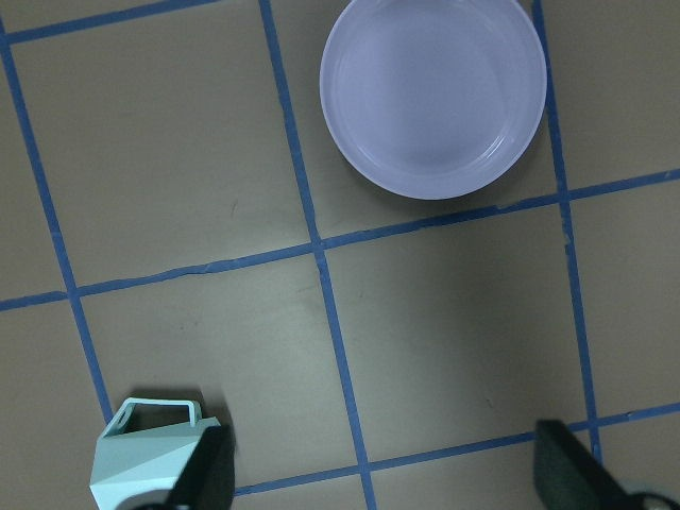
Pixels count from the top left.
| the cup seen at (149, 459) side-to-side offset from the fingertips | Left 18.7 centimetres. |
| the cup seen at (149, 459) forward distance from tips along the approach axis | 26.0 centimetres. |
